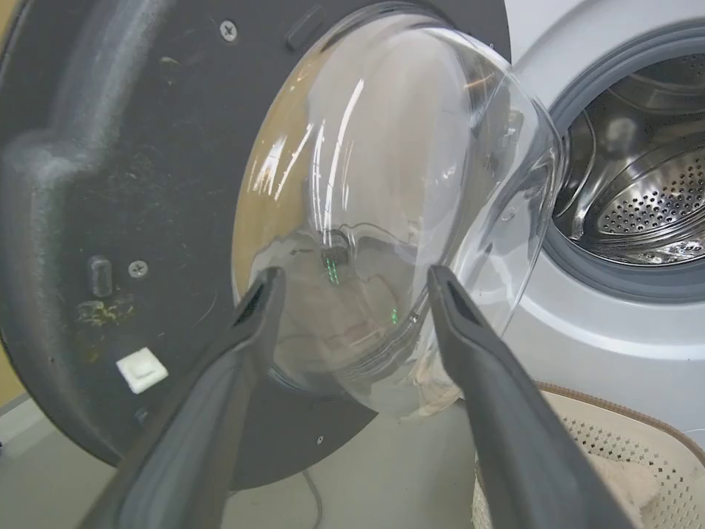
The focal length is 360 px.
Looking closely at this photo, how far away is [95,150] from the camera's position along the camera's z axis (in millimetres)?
134

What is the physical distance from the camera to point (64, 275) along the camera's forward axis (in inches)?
5.47

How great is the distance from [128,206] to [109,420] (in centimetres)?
10.3

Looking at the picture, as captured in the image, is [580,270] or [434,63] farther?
[580,270]

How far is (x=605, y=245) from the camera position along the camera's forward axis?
31.39 inches

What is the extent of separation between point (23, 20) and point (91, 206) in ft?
0.226

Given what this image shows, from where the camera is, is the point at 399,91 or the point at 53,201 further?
the point at 399,91

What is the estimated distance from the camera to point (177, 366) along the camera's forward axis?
18.7cm

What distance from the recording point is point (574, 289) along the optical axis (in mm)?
510

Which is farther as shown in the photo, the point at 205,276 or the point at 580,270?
the point at 580,270

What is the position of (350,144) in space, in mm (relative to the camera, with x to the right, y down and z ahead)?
(-1, -62, 183)

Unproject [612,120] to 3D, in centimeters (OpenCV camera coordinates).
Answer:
(53.0, -29.5, 69.0)

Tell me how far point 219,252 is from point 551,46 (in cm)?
44.3

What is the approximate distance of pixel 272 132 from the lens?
0.180 meters

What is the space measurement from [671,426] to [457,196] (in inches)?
21.83

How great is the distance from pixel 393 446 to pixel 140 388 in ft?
1.856

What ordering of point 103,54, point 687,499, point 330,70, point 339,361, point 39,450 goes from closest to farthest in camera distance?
point 103,54 → point 330,70 → point 339,361 → point 687,499 → point 39,450

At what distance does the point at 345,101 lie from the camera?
182mm

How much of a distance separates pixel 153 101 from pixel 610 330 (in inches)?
24.10

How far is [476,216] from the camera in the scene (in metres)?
0.221

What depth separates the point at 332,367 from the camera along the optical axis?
0.221 m

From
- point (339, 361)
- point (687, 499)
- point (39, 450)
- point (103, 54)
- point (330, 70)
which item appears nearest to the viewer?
point (103, 54)

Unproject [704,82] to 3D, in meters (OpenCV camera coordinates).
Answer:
(0.634, -0.328, 0.580)
